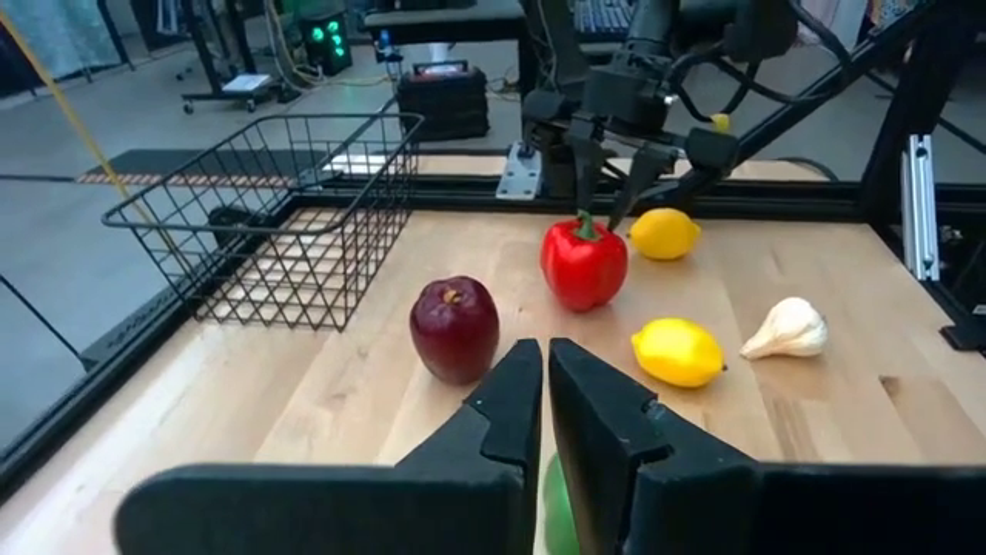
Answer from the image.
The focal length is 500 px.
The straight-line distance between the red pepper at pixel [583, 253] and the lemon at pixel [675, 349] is 112mm.
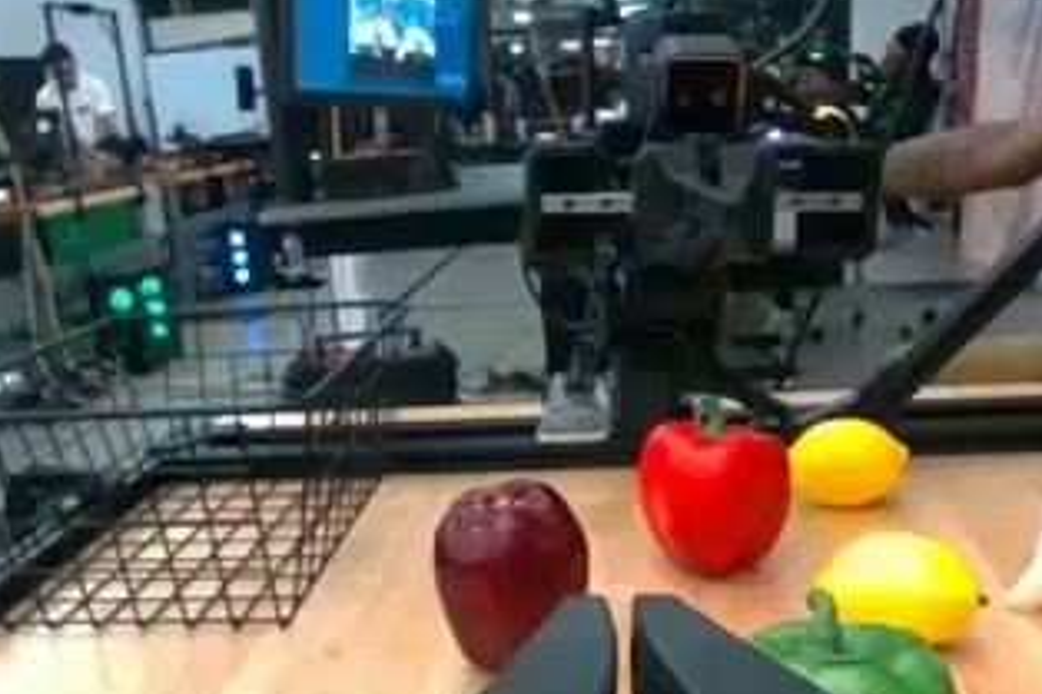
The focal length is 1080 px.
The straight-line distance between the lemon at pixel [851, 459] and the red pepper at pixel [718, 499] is 135mm.
